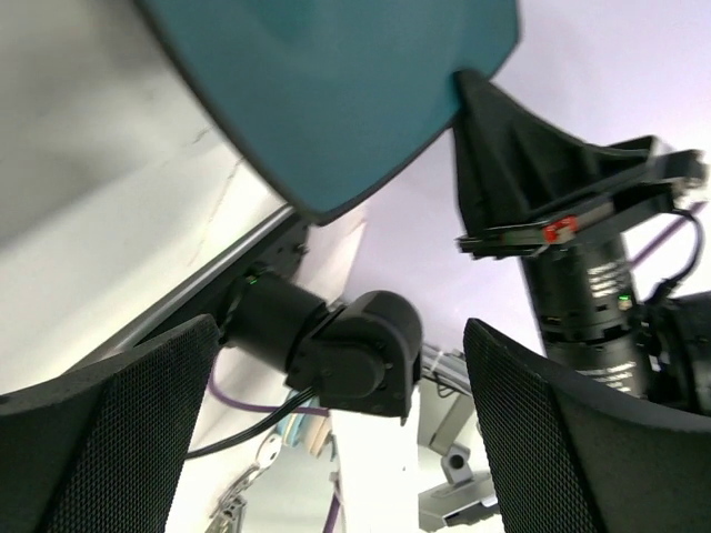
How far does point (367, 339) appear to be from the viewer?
0.881 feet

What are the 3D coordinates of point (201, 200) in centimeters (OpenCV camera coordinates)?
(-8.3, -3.8, 23.7)

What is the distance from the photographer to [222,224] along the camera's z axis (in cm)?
26.9

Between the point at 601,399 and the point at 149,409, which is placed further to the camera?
the point at 149,409

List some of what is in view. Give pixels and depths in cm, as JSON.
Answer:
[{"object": "plate", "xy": [333, 89], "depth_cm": 16.2}]

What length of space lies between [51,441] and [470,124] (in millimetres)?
206

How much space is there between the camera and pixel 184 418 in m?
0.124

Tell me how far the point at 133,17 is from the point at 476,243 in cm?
19.1

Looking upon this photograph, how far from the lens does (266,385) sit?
0.538 metres

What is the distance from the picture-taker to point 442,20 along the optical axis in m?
0.199

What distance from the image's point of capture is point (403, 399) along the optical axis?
0.890ft

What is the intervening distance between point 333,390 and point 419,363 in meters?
0.064

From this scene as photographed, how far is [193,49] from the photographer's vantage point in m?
0.125

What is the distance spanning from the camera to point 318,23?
156 mm

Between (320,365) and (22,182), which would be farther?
(320,365)

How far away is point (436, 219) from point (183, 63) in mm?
455

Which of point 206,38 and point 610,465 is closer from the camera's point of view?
point 610,465

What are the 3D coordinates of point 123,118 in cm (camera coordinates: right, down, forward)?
(-8.8, -5.8, 16.5)
